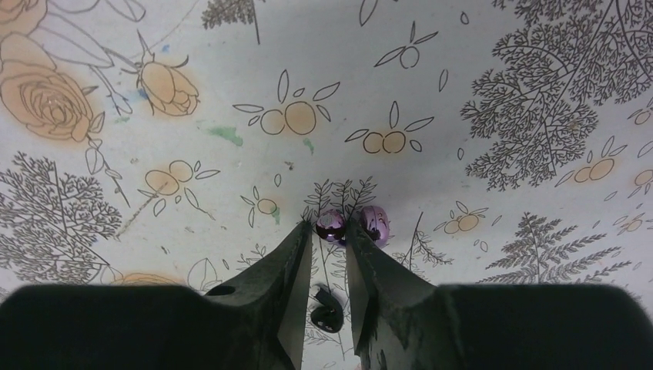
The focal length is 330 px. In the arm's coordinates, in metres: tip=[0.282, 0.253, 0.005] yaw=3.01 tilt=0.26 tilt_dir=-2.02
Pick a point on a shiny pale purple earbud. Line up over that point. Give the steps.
Shiny pale purple earbud: at (375, 223)
Where the gripper would land: (327, 229)
Offset right in the picture ≈ 0.020 m
Offset up in the picture ≈ 0.007 m
Picture right, in the arm's axes = (cos(yaw), sin(yaw)) = (cos(3.01), sin(3.01)) = (-0.991, 0.131)
Picture up, in the arm's axes = (-sin(yaw), cos(yaw)) = (-0.131, -0.991)
Move = offset right × picture right + offset up × picture up = 0.020 × (-0.991, 0.131) + 0.007 × (-0.131, -0.991) = (-0.021, -0.004) m
Target = tip + move = (0.282, 0.253) + (-0.021, -0.004) = (0.261, 0.249) m
Distance to move = √((-0.021)² + (-0.004)²) = 0.021 m
Lined up to begin with (within 0.02 m)? 0.021 ≥ 0.02, so no
